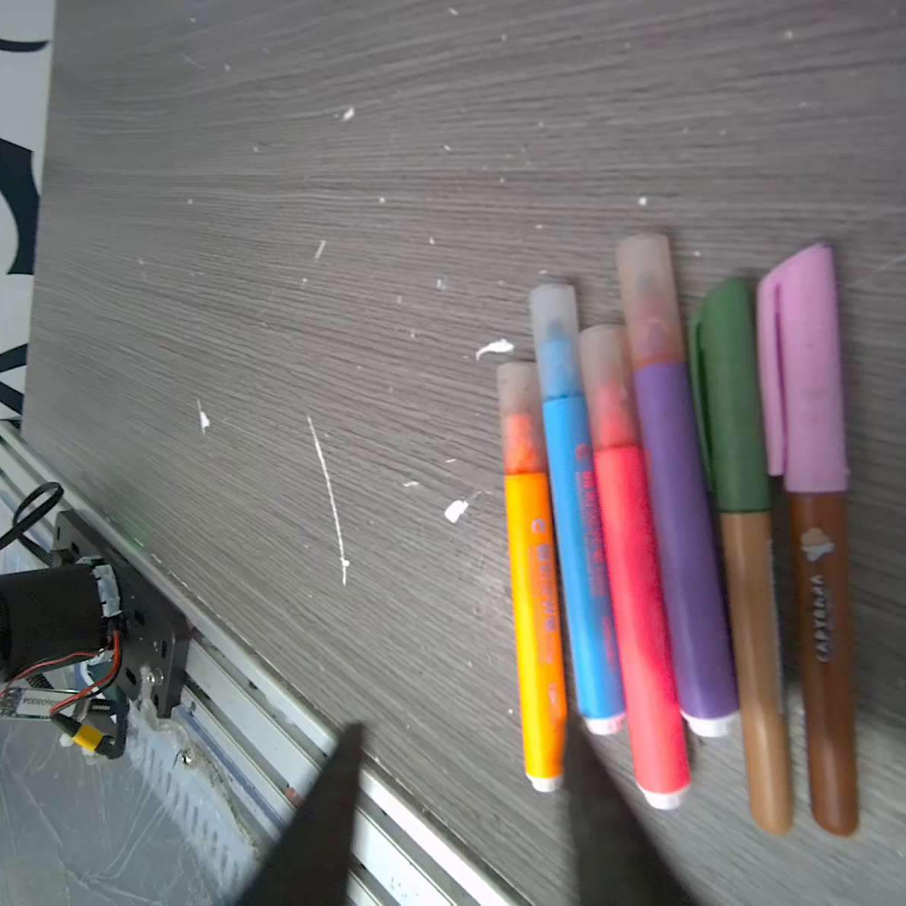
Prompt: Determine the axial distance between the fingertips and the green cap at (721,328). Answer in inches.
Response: Roughly 3.0 in ahead of the tips.

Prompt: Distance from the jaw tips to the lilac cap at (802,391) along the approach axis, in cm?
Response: The lilac cap at (802,391) is 5.8 cm ahead.

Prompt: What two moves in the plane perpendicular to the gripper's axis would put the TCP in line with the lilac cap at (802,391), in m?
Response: To center the lilac cap at (802,391) on the tool axis, the gripper moves 0.086 m to the right and 0.044 m up.

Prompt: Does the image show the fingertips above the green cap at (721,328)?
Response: No.

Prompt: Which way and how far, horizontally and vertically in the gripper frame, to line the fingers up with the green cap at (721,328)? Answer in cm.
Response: Shift 7.1 cm to the right and 5.5 cm up.

